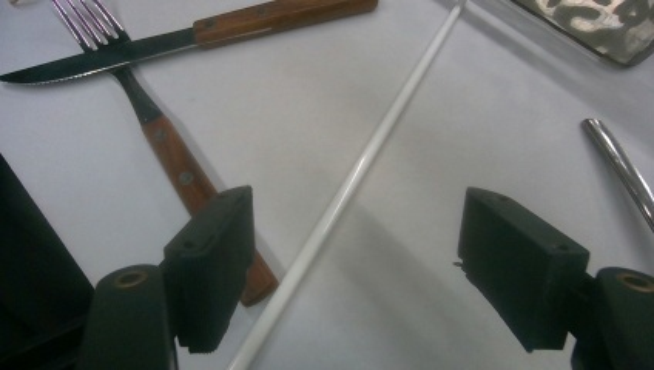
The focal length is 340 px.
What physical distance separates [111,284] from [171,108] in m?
0.128

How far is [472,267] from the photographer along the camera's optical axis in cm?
9.1

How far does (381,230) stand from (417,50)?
0.316 ft

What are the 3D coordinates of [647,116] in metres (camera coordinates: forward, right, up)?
(0.155, 0.149, 0.032)

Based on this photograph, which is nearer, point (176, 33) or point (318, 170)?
point (318, 170)

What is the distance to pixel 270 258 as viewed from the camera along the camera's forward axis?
0.145 metres

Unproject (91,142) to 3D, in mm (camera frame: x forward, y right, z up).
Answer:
(167, -117, 21)

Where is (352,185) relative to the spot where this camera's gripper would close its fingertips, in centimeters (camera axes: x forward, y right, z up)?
(4.1, 0.3, 0.6)

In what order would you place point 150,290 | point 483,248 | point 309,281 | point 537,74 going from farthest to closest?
point 537,74 > point 309,281 > point 483,248 > point 150,290

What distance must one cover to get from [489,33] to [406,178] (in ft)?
0.304

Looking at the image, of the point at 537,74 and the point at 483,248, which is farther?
the point at 537,74

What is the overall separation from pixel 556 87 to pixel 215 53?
17.4 centimetres

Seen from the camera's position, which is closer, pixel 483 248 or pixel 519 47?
pixel 483 248

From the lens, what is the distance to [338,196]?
5.98 inches

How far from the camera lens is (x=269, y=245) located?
147 millimetres

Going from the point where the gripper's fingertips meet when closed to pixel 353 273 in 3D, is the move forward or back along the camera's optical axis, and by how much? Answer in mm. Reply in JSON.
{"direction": "forward", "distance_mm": 29}

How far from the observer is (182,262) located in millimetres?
65

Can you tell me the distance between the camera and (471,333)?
132mm

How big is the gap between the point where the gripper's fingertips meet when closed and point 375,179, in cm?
4.4

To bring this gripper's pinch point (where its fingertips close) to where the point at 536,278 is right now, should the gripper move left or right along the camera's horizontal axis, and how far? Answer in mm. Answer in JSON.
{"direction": "right", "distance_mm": 35}

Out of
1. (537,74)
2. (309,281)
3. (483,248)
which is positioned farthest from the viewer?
(537,74)

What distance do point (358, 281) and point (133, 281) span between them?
9.5cm

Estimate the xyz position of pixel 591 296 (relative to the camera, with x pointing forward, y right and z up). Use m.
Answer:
(0.063, 0.050, -0.021)

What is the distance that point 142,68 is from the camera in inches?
7.02

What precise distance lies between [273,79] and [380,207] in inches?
3.35

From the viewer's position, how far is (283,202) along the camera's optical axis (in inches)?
6.00

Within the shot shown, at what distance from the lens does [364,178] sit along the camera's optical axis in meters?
0.154
